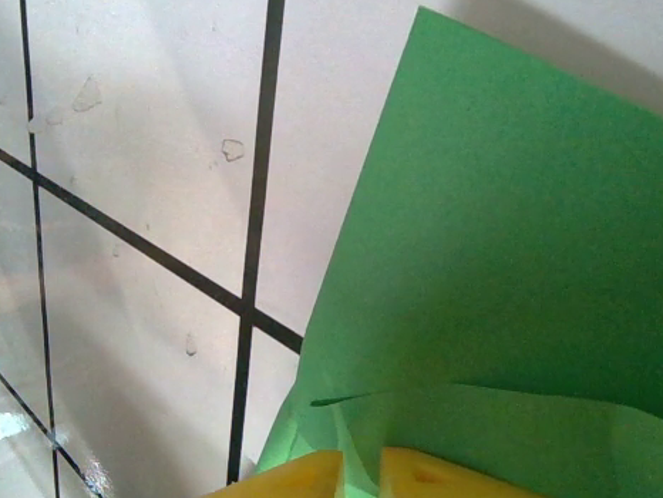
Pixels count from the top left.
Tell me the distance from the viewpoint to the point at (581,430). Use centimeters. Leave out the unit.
6.7
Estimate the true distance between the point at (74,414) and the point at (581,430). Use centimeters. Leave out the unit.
17.1
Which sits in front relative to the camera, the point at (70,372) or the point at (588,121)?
point at (588,121)
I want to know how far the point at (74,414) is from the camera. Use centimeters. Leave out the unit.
18.7
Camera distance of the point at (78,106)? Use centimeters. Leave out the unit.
14.4
